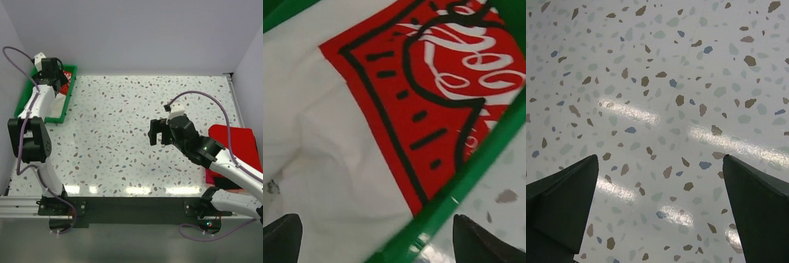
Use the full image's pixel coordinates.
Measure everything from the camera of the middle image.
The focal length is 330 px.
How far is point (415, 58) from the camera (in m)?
0.268
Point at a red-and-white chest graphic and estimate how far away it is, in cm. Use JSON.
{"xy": [439, 64], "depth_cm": 26.9}
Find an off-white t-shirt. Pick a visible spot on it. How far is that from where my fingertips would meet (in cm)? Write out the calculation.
Where the fingertips would meet: at (375, 222), depth ≈ 14.8 cm
Off-white t-shirt: at (271, 132), depth ≈ 24.8 cm
Forward = object depth - fingertip depth = 24.8 - 14.8 = 10.0 cm
Right of the fingertips ≈ -8.5 cm
Down from the fingertips ≈ -5.1 cm
Straight-line distance = √(forward² + right² + down²) = √(10.0² + (-8.5)² + (-5.1)²) = 14.1 cm
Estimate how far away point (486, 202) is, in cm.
31.3
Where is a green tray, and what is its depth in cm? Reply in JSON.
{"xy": [515, 106], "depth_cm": 26.8}
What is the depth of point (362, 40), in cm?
27.0
